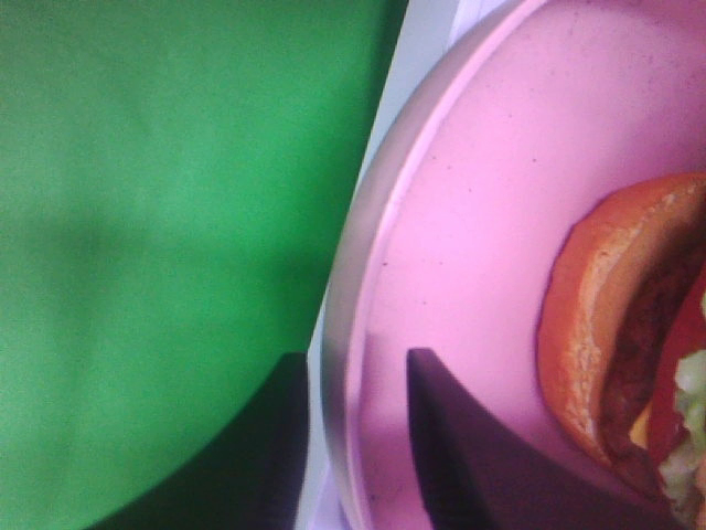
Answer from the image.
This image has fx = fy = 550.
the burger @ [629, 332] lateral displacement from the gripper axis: right 8 cm
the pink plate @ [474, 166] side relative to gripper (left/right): right
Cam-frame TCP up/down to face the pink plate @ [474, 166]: up
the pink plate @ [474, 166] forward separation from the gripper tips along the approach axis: 6 cm
